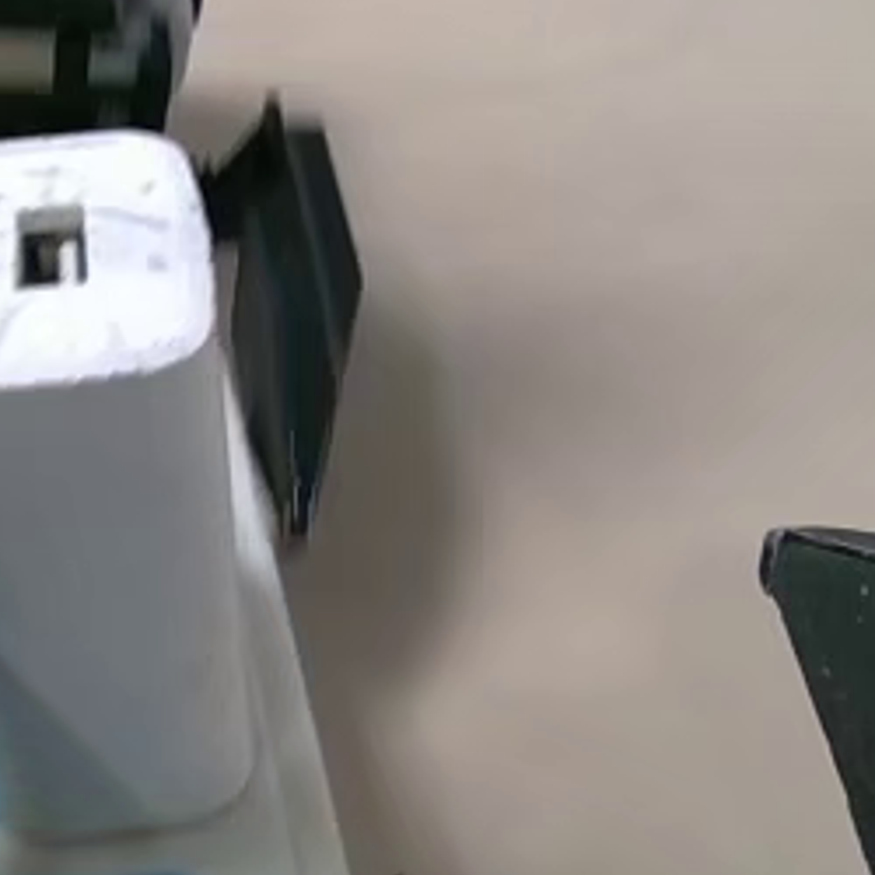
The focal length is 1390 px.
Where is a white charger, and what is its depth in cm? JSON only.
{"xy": [54, 358], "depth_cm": 9.7}
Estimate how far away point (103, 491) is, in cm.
10.2
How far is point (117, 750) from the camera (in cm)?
11.1
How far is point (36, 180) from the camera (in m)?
0.11
